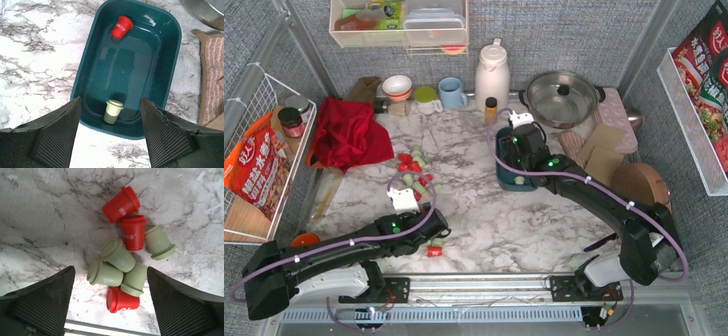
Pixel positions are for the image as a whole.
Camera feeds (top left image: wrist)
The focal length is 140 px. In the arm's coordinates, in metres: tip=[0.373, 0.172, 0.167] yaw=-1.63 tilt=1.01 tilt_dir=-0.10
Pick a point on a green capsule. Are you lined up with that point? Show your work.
Green capsule: at (112, 112)
Spot straight below the gripper: (106, 101)
Gap right in the image ≈ 0.012 m
Gap up in the image ≈ -0.020 m
Image right, in the arm's axes = (cos(yaw), sin(yaw)) = (cos(-1.63), sin(-1.63)) = (-0.059, -0.998)
Image up, in the arm's axes = (-sin(yaw), cos(yaw)) = (0.998, -0.059)
Move = gap right × image right + gap up × image up = 0.012 × (-0.059, -0.998) + (-0.020) × (0.998, -0.059) = (-0.021, -0.011) m
Goal = tip + move = (0.373, 0.172) + (-0.021, -0.011) = (0.352, 0.161) m
Distance to move = √((-0.021)² + (-0.011)²) = 0.024 m
Lined up (within 0.02 m)? 0.024 ≥ 0.02, so no
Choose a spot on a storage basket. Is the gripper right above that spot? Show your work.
Storage basket: at (136, 66)
Spot straight below the gripper: (106, 101)
Gap right in the image ≈ 0.069 m
Gap up in the image ≈ 0.077 m
Image right, in the arm's axes = (cos(yaw), sin(yaw)) = (cos(-1.63), sin(-1.63)) = (-0.059, -0.998)
Image up, in the arm's axes = (-sin(yaw), cos(yaw)) = (0.998, -0.059)
Move = gap right × image right + gap up × image up = 0.069 × (-0.059, -0.998) + 0.077 × (0.998, -0.059) = (0.073, -0.073) m
Goal = tip + move = (0.373, 0.172) + (0.073, -0.073) = (0.446, 0.099) m
Distance to move = √(0.073² + (-0.073)²) = 0.103 m
Lined up (within 0.02 m)? 0.103 ≥ 0.02, so no
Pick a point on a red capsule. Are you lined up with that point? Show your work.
Red capsule: at (122, 27)
Spot straight below the gripper: (106, 101)
Gap right in the image ≈ 0.033 m
Gap up in the image ≈ 0.150 m
Image right, in the arm's axes = (cos(yaw), sin(yaw)) = (cos(-1.63), sin(-1.63)) = (-0.059, -0.998)
Image up, in the arm's axes = (-sin(yaw), cos(yaw)) = (0.998, -0.059)
Move = gap right × image right + gap up × image up = 0.033 × (-0.059, -0.998) + 0.150 × (0.998, -0.059) = (0.148, -0.042) m
Goal = tip + move = (0.373, 0.172) + (0.148, -0.042) = (0.521, 0.130) m
Distance to move = √(0.148² + (-0.042)²) = 0.154 m
Lined up (within 0.02 m)? 0.154 ≥ 0.02, so no
